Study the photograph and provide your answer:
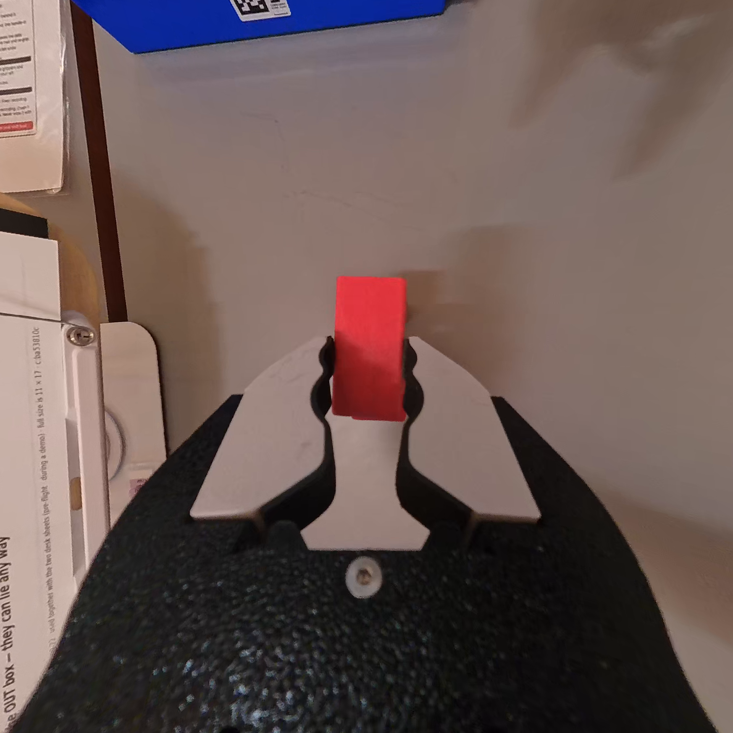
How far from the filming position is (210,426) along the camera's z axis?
82 mm

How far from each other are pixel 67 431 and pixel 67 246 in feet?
0.357

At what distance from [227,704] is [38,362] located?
0.210m

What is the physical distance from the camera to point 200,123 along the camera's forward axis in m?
0.264

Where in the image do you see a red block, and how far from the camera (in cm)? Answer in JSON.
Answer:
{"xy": [368, 349], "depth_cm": 13.1}

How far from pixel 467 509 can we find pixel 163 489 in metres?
0.065

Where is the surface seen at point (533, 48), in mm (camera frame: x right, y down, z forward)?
(120, -229, 222)

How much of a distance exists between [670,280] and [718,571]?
0.214m

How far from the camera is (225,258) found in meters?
0.269

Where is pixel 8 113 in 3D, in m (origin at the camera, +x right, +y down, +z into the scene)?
(-0.336, -0.238, 0.289)

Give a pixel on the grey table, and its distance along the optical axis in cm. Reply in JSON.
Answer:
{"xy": [396, 178], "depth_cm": 24.2}

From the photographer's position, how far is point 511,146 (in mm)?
228

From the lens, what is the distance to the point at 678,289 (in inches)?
8.56

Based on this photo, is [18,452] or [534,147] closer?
[18,452]

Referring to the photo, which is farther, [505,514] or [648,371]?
[648,371]

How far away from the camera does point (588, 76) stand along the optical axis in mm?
218

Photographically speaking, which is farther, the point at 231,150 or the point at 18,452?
the point at 231,150

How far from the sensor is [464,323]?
0.793 feet

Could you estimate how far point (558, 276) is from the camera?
0.229 metres
